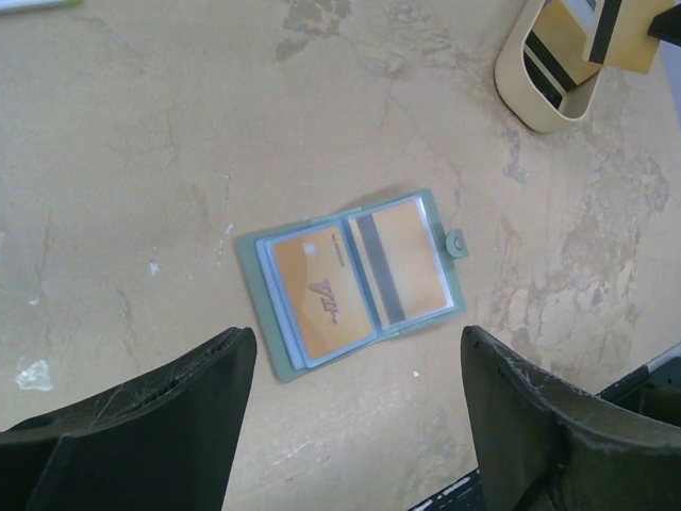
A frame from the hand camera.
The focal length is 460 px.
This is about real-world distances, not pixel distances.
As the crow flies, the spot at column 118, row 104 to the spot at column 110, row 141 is 25mm.
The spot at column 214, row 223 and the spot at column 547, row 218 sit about 331mm from each other.
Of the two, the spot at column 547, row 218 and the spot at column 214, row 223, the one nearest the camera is the spot at column 214, row 223.
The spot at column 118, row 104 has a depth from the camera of 303mm.
